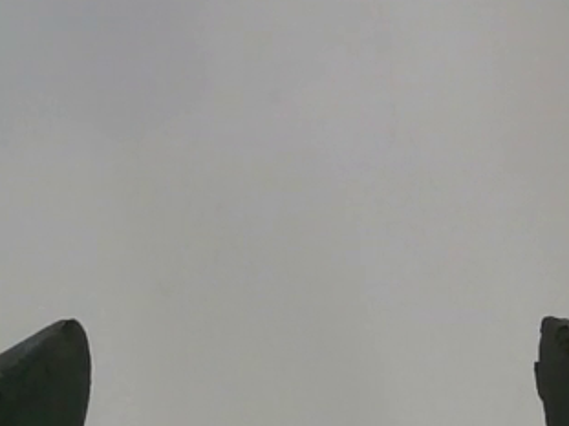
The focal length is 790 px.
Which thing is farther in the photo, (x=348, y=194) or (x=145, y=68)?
(x=145, y=68)

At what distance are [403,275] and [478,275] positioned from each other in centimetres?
3.8

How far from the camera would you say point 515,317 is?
1.261 feet

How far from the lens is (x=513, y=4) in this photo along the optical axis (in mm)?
421

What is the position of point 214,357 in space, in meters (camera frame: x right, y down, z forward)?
(-0.034, 0.073, 0.397)

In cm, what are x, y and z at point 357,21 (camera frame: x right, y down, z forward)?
(4.0, -10.4, 42.8)

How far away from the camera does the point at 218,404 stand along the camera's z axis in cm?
39.1

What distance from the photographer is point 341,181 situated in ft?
1.344

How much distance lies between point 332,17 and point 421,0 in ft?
0.162

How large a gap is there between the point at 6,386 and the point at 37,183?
33.4 cm

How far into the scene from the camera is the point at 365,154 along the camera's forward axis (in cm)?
41.1

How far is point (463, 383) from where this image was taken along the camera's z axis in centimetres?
38.0

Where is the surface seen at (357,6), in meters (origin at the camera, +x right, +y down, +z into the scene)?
(0.040, -0.112, 0.430)

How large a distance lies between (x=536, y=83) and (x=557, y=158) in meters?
0.042

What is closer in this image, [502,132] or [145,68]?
[502,132]

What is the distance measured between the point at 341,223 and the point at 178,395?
0.393 feet

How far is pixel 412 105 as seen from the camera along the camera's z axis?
1.360 ft

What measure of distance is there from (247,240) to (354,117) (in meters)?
0.085

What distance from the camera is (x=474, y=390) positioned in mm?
379

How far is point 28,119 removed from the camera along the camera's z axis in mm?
437
